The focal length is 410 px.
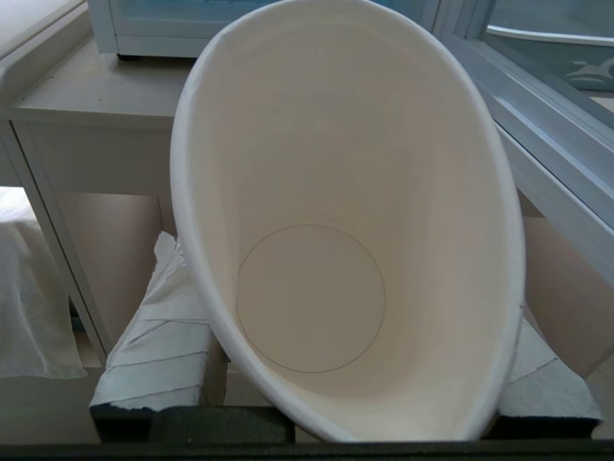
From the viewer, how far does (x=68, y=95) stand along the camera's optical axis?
15.61 inches

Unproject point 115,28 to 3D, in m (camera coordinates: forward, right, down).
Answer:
(0.426, -0.203, -0.214)

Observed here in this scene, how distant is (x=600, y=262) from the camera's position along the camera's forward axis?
0.240 metres

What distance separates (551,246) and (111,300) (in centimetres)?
82.4

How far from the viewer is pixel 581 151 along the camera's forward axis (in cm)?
26.5

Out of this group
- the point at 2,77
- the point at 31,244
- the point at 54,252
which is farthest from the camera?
the point at 31,244

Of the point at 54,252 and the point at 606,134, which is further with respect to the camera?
the point at 54,252

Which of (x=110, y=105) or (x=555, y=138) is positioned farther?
(x=110, y=105)

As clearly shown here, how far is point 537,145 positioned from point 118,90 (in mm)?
379

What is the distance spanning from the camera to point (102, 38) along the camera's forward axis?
430mm

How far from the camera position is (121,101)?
397 mm

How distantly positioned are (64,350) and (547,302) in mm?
918

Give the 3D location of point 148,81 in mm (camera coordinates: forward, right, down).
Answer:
(430, -169, -158)

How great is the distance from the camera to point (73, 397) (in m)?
0.765

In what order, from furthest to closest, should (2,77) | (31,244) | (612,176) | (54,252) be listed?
(31,244) → (54,252) → (2,77) → (612,176)

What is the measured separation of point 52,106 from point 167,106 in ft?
0.351

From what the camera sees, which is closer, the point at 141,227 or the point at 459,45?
the point at 459,45

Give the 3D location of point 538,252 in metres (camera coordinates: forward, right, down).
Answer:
(0.885, 0.479, 0.046)

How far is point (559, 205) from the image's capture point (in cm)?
26.6

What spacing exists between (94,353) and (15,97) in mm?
495

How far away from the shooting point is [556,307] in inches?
32.74

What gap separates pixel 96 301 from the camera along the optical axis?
592 mm

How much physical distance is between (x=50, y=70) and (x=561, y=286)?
2.953ft
